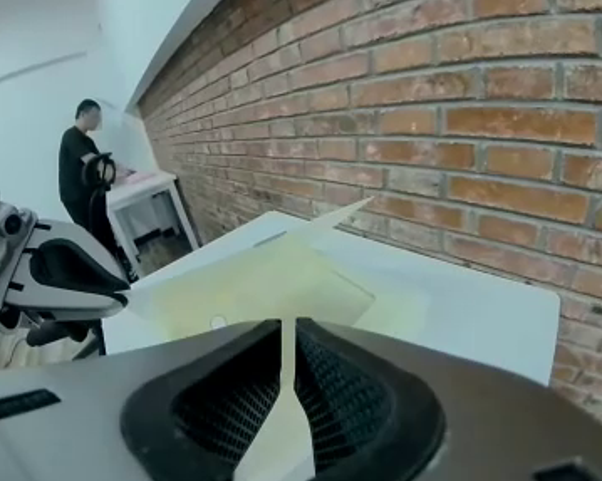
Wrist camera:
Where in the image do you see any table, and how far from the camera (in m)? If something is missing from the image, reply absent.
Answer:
(472,314), 0.379 m
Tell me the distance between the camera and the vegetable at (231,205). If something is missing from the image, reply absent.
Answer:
absent
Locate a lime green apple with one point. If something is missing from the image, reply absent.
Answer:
absent
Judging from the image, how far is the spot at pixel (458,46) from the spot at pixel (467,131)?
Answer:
The spot at pixel (458,46) and the spot at pixel (467,131) are 0.136 m apart.
